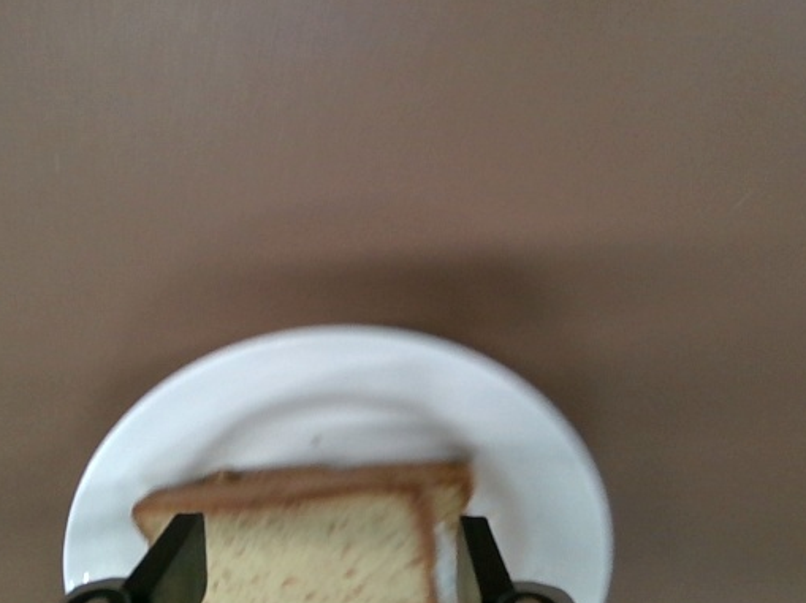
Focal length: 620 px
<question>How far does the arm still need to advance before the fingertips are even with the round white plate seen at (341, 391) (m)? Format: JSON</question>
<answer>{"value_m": 0.089}</answer>
